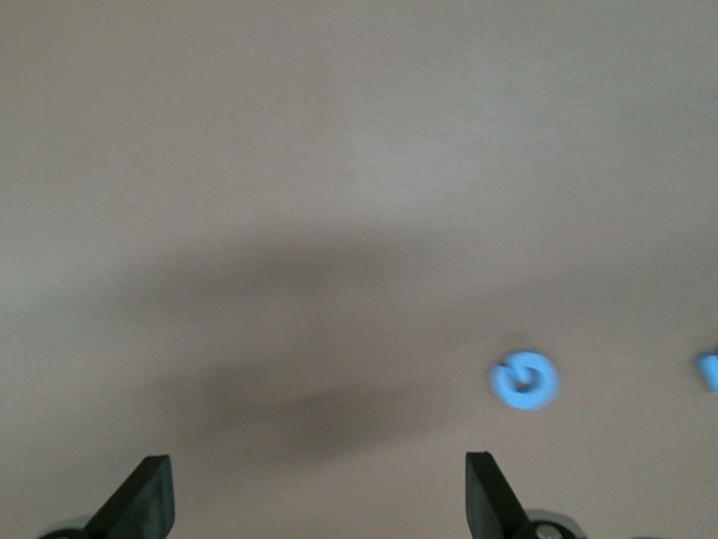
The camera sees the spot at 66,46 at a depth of 253 millimeters.
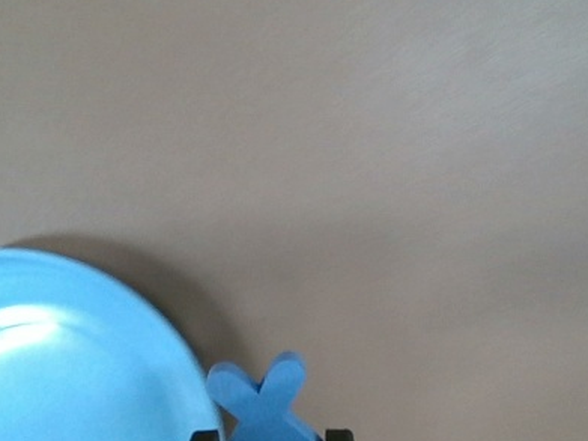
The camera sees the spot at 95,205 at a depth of 289 millimeters.
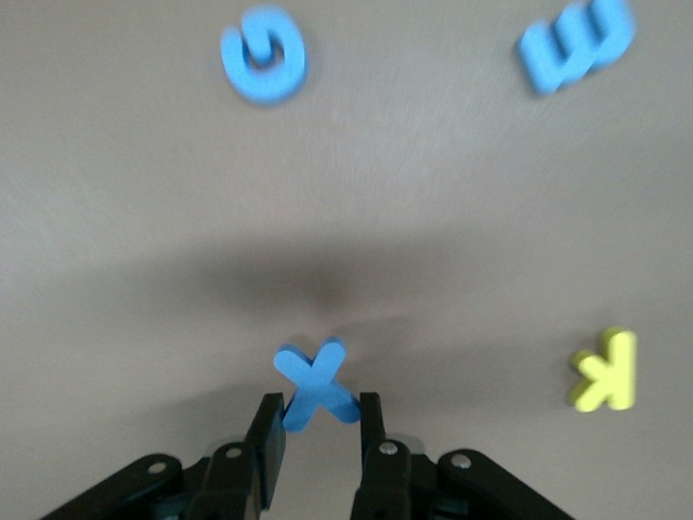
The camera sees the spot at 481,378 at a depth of 167 millimeters.
